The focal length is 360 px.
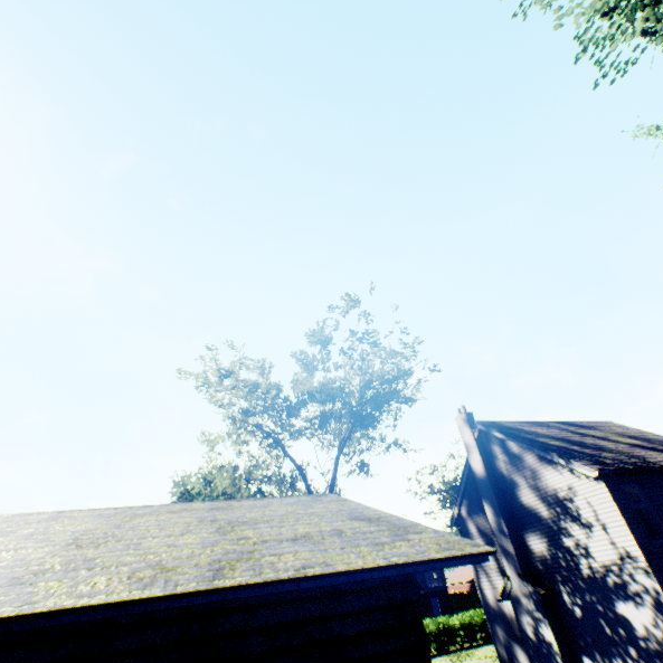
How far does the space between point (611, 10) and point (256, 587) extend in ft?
72.9

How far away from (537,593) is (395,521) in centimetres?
1426

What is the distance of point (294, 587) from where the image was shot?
3.93 metres

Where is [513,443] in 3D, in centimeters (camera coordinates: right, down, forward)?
(947, 578, 1834)

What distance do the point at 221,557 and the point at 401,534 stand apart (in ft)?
8.93

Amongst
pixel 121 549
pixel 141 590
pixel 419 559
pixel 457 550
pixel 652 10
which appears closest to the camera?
pixel 141 590

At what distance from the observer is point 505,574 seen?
1810 cm

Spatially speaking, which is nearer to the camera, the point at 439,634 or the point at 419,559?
the point at 419,559

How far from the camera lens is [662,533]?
1342cm

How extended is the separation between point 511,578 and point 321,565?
59.1 ft

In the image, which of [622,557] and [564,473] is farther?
[564,473]

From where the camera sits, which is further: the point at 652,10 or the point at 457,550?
the point at 652,10

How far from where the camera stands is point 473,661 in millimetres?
21291

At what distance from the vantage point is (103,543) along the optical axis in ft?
18.1

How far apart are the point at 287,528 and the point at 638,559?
46.7 ft

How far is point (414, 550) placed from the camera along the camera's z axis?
15.5 ft

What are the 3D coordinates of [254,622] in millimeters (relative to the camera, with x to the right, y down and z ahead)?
(-990, 3751, 4599)

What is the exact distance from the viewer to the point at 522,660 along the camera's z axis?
16.7m

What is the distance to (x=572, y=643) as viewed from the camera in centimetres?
1457

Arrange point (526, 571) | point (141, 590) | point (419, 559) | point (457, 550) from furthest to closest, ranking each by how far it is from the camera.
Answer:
point (526, 571) → point (457, 550) → point (419, 559) → point (141, 590)

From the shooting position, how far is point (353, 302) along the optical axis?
22.2 metres

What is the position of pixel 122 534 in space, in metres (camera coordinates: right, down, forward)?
(-3.53, 3.44, 6.08)

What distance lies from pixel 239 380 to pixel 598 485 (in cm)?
2305
